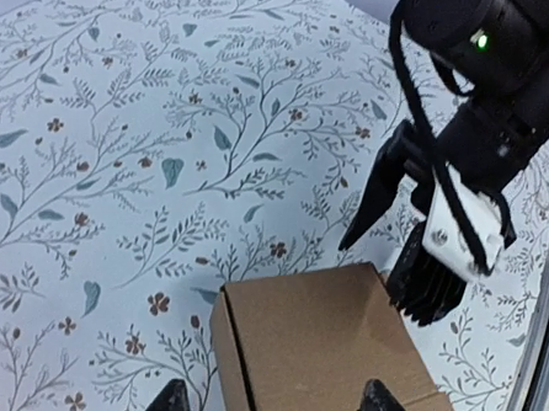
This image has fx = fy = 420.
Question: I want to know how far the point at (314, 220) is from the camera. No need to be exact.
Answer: The point at (314, 220) sits about 362 mm away.

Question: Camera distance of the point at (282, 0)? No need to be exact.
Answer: Roughly 576 mm.

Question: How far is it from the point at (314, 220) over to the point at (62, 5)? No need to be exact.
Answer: Just about 431 mm.

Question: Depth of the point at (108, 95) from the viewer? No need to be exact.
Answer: That's 391 mm.

